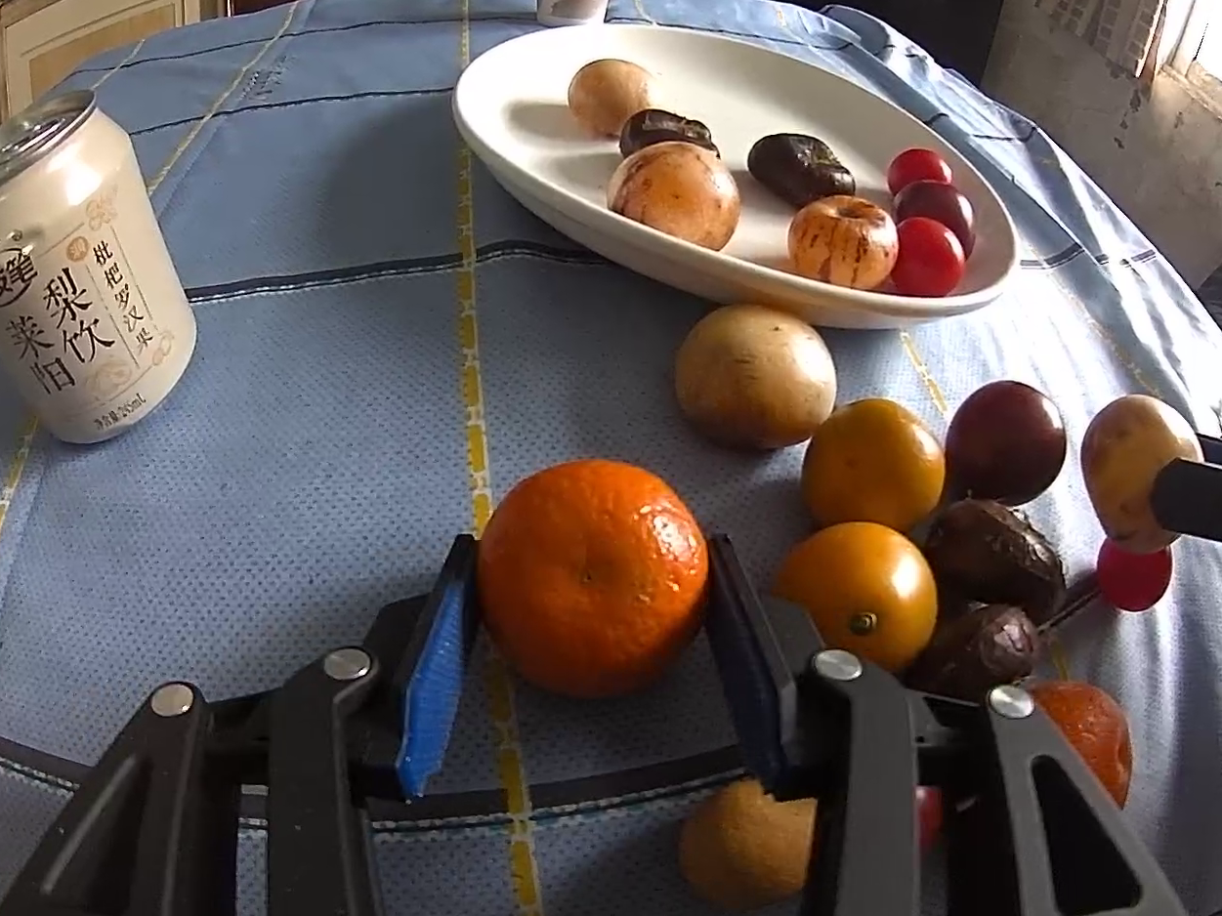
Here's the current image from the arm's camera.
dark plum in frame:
true
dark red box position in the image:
not found
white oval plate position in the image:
(x=794, y=105)
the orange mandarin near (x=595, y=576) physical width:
4.2 cm
